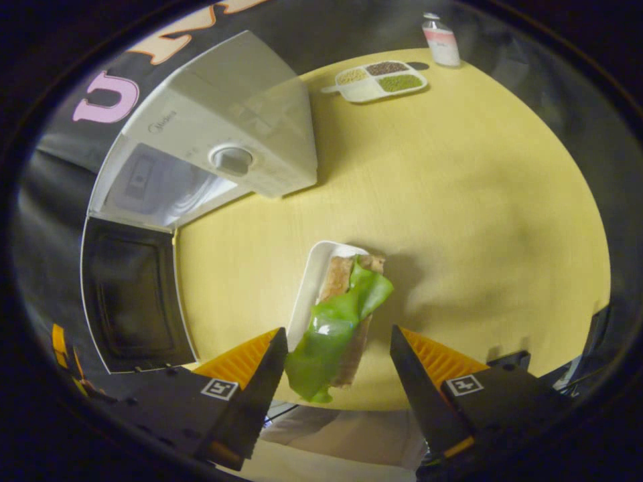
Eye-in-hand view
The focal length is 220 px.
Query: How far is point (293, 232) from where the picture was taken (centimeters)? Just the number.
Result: 30
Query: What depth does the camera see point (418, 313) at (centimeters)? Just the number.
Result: 21
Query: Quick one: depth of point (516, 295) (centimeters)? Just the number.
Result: 16
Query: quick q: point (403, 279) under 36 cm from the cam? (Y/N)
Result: Y
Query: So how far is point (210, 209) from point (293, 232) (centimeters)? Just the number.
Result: 19
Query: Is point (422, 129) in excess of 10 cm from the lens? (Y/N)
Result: Y
